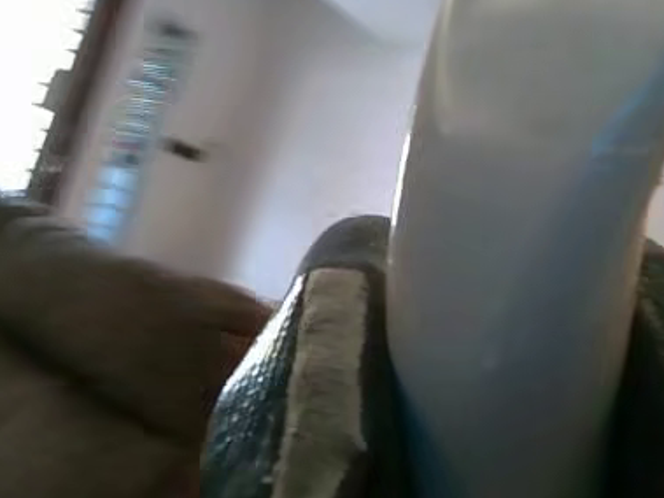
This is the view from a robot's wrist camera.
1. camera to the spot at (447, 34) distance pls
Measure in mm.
~64 mm
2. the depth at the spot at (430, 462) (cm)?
~6.3 cm
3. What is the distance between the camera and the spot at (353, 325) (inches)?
~2.5 in
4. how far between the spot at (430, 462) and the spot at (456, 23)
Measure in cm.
~3.9 cm
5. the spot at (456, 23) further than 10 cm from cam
no
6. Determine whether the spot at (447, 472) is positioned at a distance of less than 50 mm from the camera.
no
